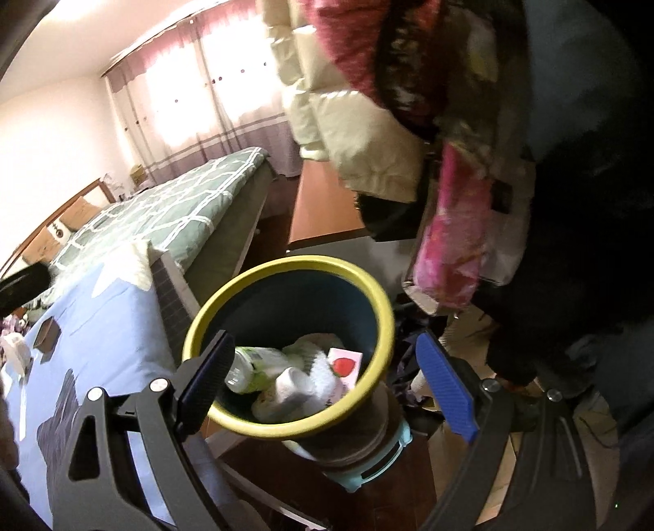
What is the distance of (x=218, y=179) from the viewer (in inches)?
53.77

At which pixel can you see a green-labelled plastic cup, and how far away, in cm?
[254,364], 27.8 cm

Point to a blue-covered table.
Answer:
(102,347)

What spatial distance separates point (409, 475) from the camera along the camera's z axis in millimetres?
543

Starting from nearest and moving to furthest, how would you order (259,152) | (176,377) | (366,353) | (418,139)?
(176,377)
(418,139)
(366,353)
(259,152)

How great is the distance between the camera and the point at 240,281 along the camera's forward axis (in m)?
0.329

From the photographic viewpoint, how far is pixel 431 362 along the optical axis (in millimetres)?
94

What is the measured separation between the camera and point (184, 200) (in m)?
1.228

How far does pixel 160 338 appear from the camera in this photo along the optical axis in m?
0.244

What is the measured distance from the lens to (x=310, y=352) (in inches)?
14.33

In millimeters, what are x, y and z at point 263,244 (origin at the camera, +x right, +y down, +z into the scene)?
(-471, -176, 1879)

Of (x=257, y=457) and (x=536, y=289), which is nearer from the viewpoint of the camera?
(x=536, y=289)

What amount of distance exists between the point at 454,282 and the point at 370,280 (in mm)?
100

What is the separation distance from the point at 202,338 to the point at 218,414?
115mm

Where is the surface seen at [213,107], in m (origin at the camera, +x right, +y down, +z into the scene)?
(-1.304, -1.866, 2.293)

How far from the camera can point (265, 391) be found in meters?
0.281

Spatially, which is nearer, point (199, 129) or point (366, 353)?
point (366, 353)

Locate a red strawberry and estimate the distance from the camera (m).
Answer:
(346, 362), 0.340 m

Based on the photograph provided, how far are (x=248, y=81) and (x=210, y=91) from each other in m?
0.466

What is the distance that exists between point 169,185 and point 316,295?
2.176 metres

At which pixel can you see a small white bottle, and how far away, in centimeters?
[292,388], 27.0 centimeters
